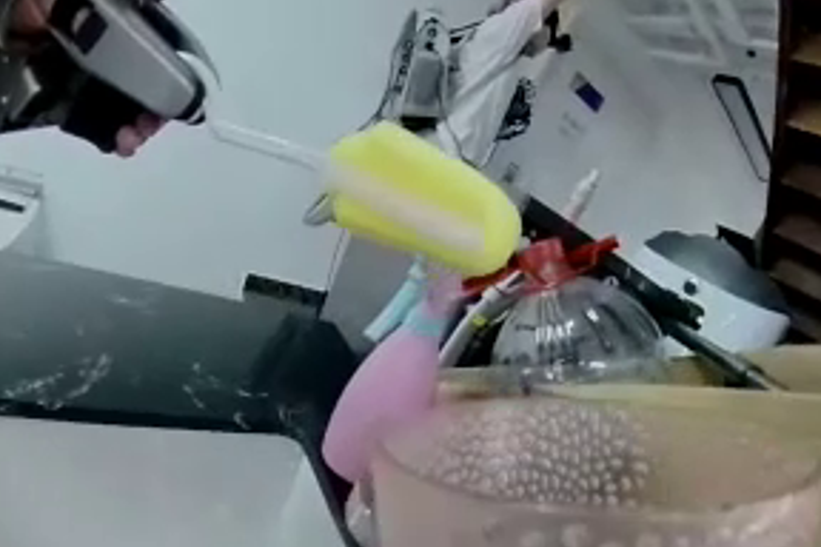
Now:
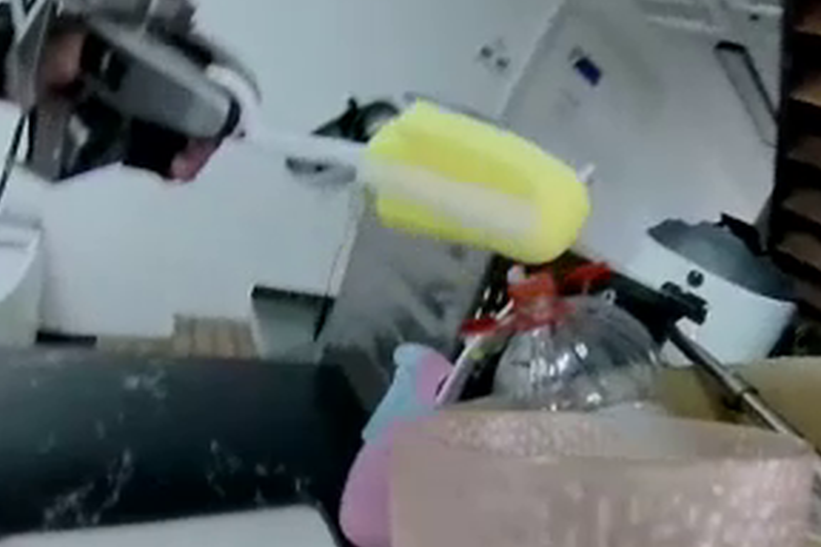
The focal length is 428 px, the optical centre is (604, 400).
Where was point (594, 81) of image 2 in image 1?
[595, 107]
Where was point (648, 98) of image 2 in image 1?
[647, 126]
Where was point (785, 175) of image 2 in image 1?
[777, 203]
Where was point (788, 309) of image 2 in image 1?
[782, 322]
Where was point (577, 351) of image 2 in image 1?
[587, 314]
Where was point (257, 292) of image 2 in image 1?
[252, 281]
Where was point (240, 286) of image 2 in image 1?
[234, 271]
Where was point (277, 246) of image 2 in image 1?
[270, 232]
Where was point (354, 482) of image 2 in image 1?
[347, 400]
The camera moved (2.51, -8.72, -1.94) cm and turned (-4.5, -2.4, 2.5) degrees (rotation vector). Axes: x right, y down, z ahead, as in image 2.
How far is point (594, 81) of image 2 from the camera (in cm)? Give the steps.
In image 1: (595, 107)
Lens distortion: too large to triangulate
Depth by eye ≈ 217.7 cm
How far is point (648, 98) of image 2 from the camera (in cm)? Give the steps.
In image 1: (647, 126)
Lens distortion: too large to triangulate
Depth by eye ≈ 247.5 cm
